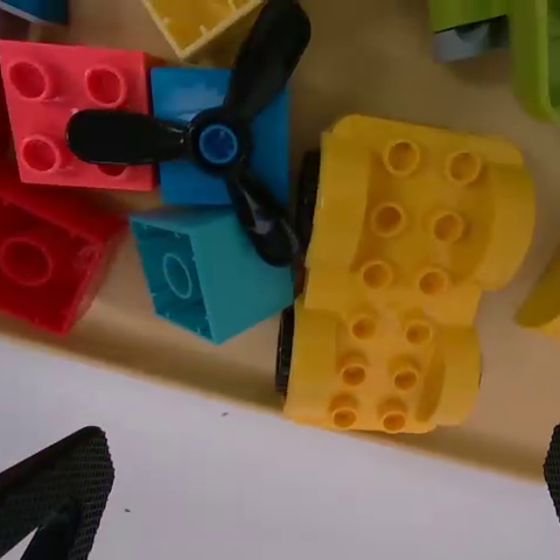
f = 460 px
Query: Is the separation between the red block at pixel (29, 250) and the tool tip below 5 cm? (yes/no)
Result: No.
Query: left or right of the jaws: the blue block at pixel (210, 285)
Result: Left.
Query: How far is it from the fingertips to the black propeller?
Result: ~8.7 cm.
Query: How far must the end effector move forward until its tips are level with the blue block at pixel (210, 285)?
Result: ~3.3 cm.
